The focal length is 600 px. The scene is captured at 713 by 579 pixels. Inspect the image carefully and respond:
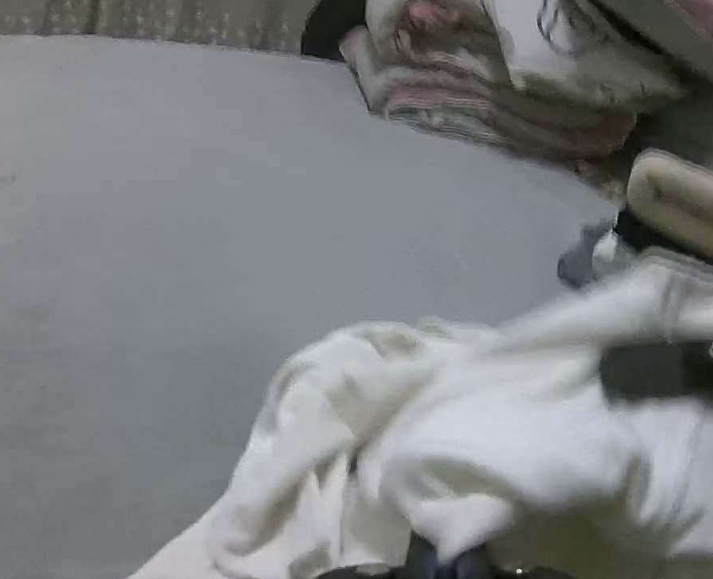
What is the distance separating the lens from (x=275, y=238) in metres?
0.439

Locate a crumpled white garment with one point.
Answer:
(512, 427)

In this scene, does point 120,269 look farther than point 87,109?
No

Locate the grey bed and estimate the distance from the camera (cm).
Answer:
[45, 251], 34.9 cm

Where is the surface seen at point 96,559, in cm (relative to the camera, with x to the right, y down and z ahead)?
(-9.2, 8.6, 17.5)

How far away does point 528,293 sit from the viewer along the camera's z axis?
468 millimetres

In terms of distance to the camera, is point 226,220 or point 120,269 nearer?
point 120,269

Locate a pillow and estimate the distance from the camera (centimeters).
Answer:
(544, 25), 87.5 centimeters

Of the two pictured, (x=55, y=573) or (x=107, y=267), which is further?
(x=107, y=267)

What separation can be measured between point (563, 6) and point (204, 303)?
2.779ft

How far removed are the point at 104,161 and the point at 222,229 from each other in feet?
0.574

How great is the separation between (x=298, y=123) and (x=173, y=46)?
70.7cm

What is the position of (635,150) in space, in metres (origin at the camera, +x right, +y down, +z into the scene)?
(0.509, -0.279, 1.020)

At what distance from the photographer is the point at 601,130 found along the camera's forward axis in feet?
3.269

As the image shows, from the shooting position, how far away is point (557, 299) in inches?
18.69

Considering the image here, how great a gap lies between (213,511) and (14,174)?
0.399m

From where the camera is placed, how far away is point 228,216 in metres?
0.455

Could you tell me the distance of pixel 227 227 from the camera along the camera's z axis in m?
0.437

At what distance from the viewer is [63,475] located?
0.667 feet

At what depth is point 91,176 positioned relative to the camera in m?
0.474
